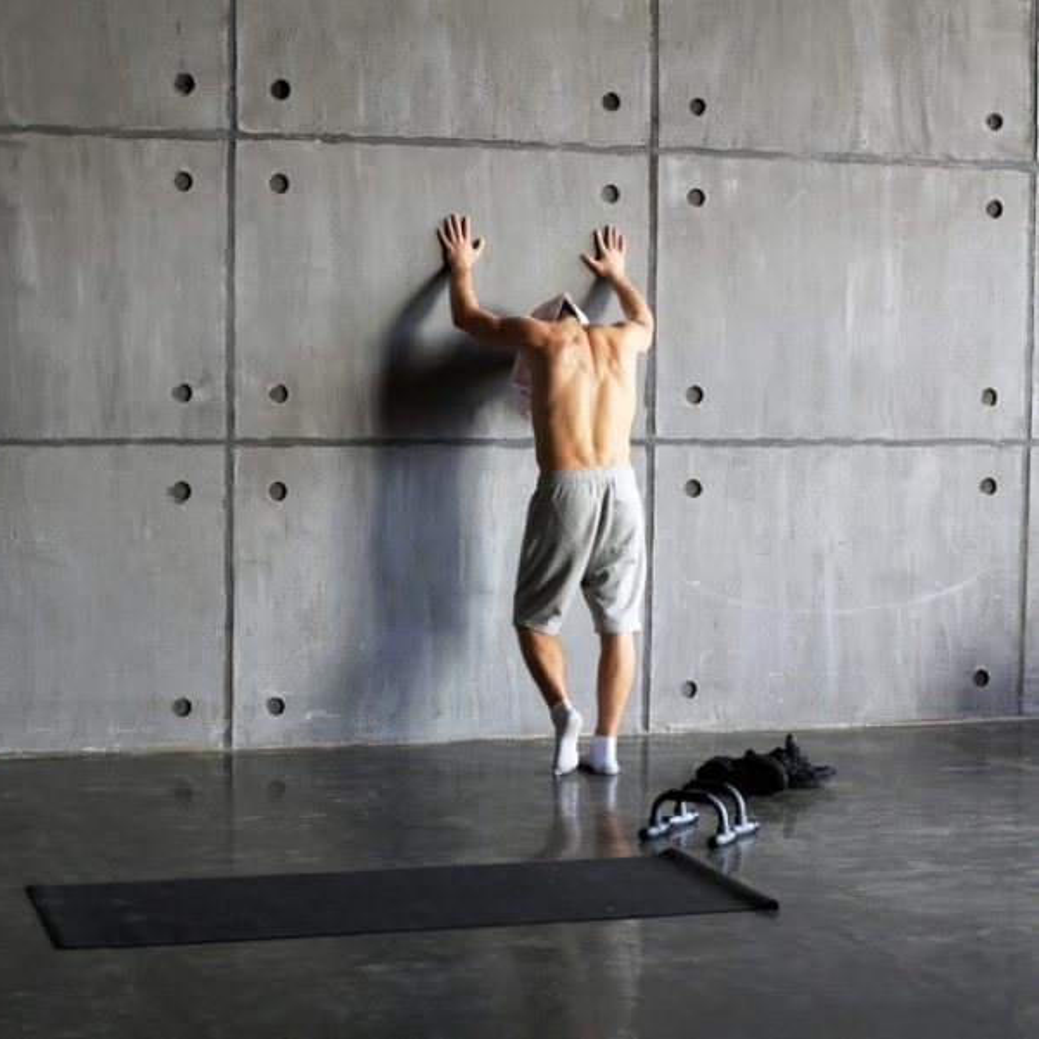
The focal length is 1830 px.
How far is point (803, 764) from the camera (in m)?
6.64
